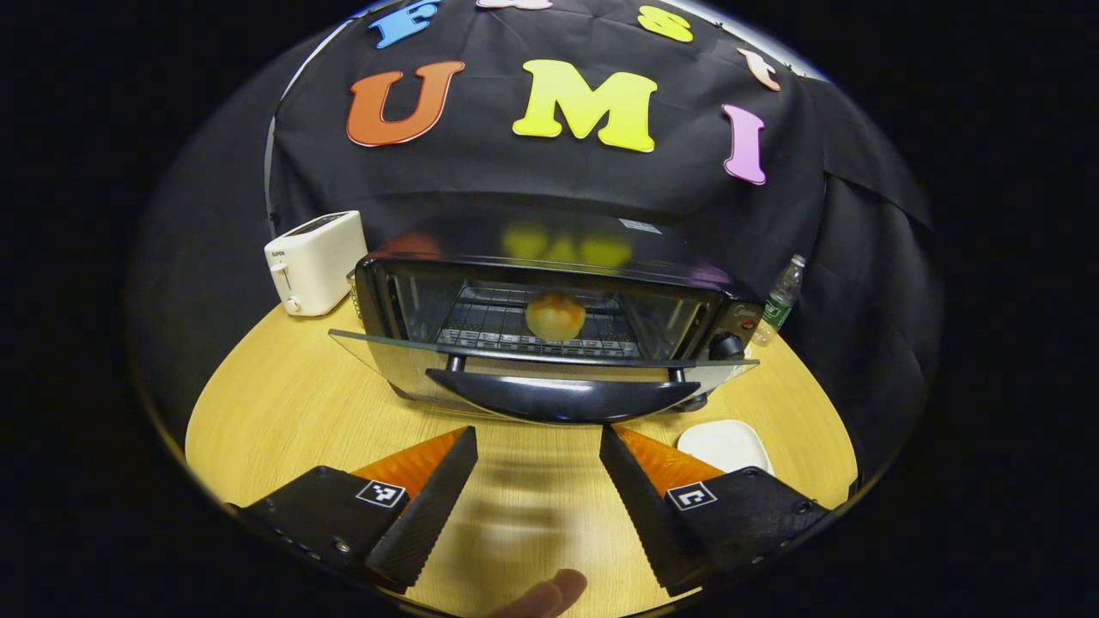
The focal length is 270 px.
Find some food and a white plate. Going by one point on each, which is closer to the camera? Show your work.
Food: pixel (555, 312), depth ≈ 28.3 cm
White plate: pixel (723, 443), depth ≈ 23.3 cm
Compare the depths: 23.3 < 28.3
Answer: white plate
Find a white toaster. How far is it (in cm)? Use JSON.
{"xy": [314, 254], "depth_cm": 30.3}
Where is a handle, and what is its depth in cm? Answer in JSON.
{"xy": [543, 400], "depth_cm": 11.5}
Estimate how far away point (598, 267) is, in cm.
17.1
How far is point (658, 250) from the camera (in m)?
0.229
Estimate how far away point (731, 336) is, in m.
0.185
